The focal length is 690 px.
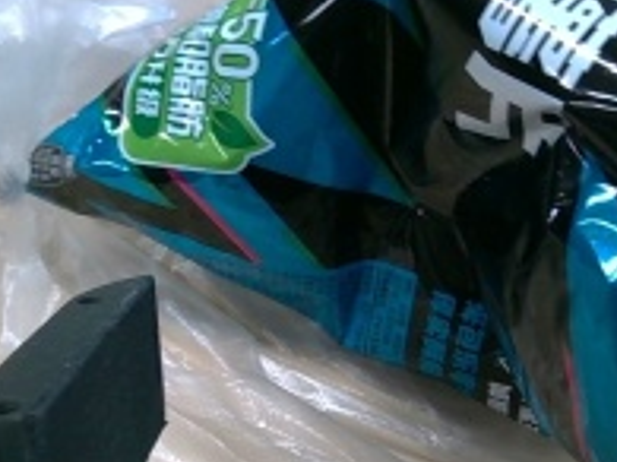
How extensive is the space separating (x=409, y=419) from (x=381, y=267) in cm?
4.3

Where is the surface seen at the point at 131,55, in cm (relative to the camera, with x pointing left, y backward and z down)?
(4.5, -18.3, -4.5)

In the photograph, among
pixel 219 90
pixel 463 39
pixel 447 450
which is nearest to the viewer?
pixel 463 39

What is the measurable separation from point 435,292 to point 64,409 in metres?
0.116

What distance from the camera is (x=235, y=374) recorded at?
18.6 centimetres

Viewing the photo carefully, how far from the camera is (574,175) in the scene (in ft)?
0.402

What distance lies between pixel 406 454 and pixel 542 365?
6.0cm

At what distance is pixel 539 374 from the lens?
0.134 meters

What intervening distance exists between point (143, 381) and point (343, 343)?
107mm

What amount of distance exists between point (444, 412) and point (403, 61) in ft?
0.317

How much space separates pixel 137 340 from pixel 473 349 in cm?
10.6

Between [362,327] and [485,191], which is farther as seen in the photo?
[362,327]

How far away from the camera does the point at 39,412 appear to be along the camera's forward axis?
0.065m

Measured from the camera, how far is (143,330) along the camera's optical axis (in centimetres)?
9.3

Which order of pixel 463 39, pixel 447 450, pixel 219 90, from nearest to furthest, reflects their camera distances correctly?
pixel 463 39 < pixel 219 90 < pixel 447 450

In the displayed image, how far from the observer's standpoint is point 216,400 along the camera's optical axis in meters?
0.180

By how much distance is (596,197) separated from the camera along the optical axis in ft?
0.392

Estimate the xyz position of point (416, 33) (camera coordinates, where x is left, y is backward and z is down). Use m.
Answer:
(-0.023, -0.144, -0.041)

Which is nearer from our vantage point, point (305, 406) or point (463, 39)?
point (463, 39)

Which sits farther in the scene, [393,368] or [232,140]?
[393,368]

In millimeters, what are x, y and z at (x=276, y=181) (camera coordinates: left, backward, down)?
(7, -165, -11)

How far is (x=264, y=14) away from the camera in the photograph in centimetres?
15.5

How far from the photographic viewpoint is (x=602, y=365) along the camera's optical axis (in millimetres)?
116
